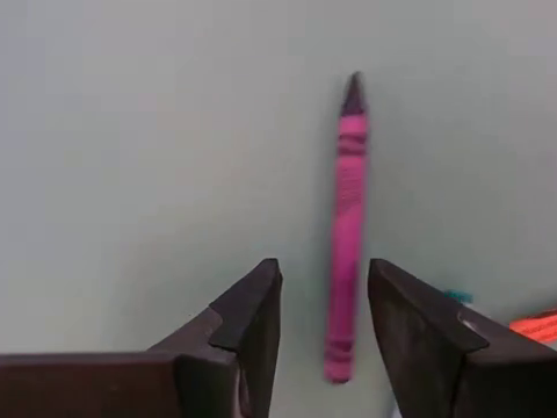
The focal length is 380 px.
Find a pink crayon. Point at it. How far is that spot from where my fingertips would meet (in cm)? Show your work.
Where the fingertips would meet: at (324, 278), depth ≈ 11.0 cm
Pink crayon: at (345, 232), depth ≈ 10.9 cm
Forward = object depth - fingertip depth = 10.9 - 11.0 = -0.1 cm
Right of the fingertips ≈ 0.6 cm
Down from the fingertips ≈ -1.3 cm
Straight-line distance = sqrt(forward^2 + right^2 + down^2) = sqrt((-0.1)^2 + 0.6^2 + (-1.3)^2) = 1.4 cm
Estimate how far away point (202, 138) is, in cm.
11.5
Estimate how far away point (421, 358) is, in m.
0.072
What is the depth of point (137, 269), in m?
0.115
